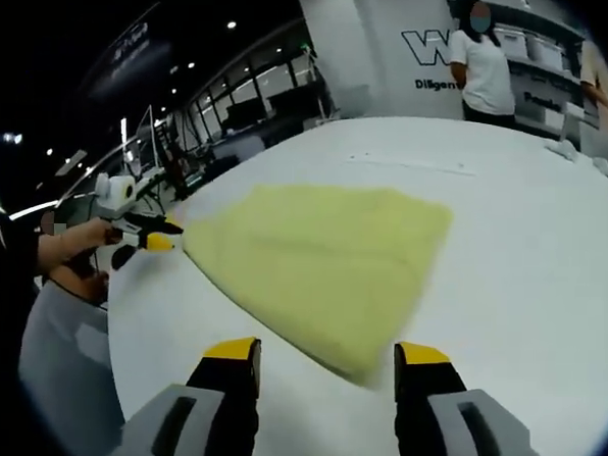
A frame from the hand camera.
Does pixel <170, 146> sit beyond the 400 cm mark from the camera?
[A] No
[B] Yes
A
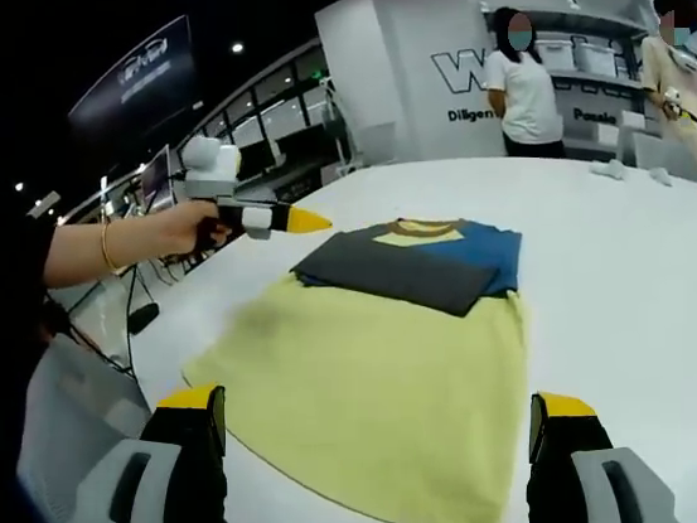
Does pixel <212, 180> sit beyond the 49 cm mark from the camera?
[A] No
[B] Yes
A
